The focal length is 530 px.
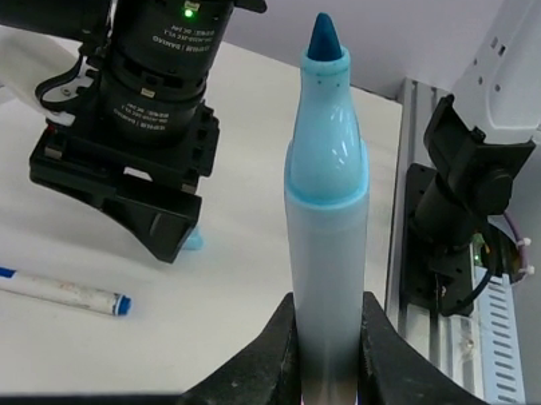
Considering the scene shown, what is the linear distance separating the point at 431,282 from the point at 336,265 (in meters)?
0.406

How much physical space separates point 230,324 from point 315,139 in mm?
347

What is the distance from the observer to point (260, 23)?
0.748 meters

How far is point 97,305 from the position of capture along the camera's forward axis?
0.389 meters

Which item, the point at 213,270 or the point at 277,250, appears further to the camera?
the point at 277,250

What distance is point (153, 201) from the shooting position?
34.9 cm

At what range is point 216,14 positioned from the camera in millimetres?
277

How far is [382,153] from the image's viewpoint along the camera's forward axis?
2.024 ft

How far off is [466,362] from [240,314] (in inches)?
7.77

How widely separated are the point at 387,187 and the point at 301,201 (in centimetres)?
50.2

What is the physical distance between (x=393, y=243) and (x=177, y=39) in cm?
31.1

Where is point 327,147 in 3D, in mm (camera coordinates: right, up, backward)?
(9, 8, -81)

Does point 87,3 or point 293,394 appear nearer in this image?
point 293,394

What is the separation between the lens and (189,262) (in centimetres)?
44.4

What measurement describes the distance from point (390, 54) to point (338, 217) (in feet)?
2.295

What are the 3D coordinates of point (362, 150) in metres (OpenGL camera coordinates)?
(0.015, 0.009, -0.086)

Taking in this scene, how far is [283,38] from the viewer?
2.473 ft

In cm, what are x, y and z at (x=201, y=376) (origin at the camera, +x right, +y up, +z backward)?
(-4.9, -12.5, -37.5)

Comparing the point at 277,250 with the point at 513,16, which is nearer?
the point at 513,16

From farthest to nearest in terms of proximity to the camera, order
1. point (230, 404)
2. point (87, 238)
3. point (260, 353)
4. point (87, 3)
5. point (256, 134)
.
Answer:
point (256, 134) → point (87, 238) → point (87, 3) → point (260, 353) → point (230, 404)

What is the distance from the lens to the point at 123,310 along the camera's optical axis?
39.2 cm

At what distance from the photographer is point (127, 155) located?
32.8cm

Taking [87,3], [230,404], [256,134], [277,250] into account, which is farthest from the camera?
[256,134]
